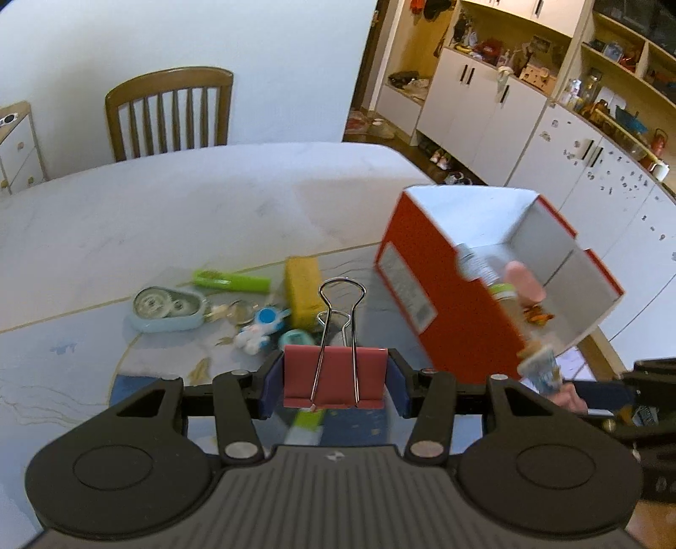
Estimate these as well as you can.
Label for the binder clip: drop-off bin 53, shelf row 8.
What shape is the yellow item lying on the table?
It is a rectangular block.
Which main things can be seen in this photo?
Binder clip, table, chair, open box, small items, cupboards, gripper
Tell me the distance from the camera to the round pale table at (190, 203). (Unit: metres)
0.387
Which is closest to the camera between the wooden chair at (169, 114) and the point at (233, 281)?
point at (233, 281)
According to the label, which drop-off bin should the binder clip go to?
The binder clip should go to drop-off bin 53.
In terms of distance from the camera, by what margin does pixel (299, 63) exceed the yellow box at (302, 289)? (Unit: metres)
0.687
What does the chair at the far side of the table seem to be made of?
The chair seems to be made of wood.
